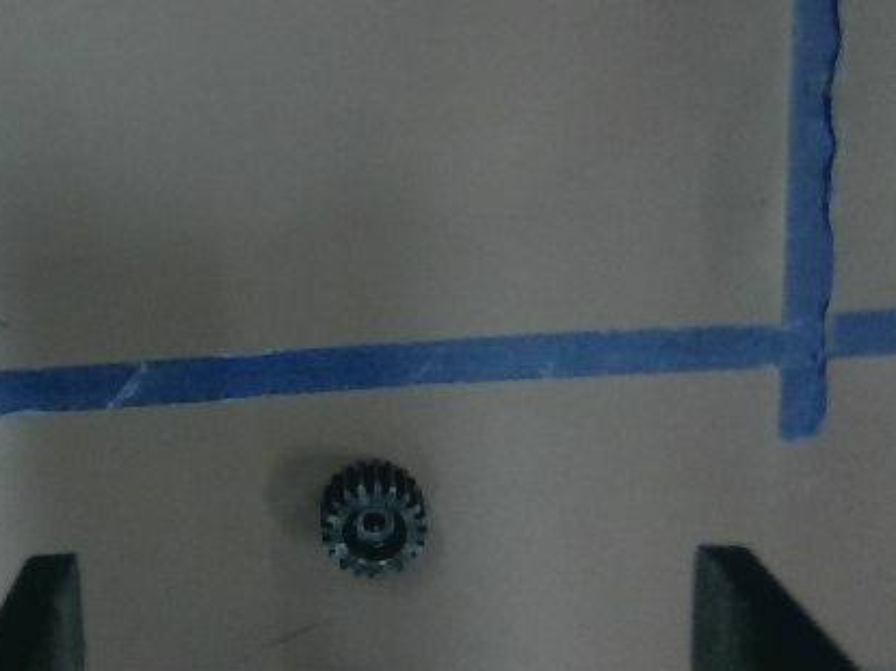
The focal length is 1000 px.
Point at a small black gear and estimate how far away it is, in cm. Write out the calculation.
Pixel: (371, 505)
Opposite edges: (374, 462), (374, 576)
Size in pixels = 576 - 462 = 114 px
Physical size ≈ 2.5 cm
Depth = focal length * physical size / size in pixels = 1000 * 2.5 / 114 = 21.9 cm
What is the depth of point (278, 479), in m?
0.214
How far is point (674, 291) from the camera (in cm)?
20.3
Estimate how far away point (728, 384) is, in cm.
20.7
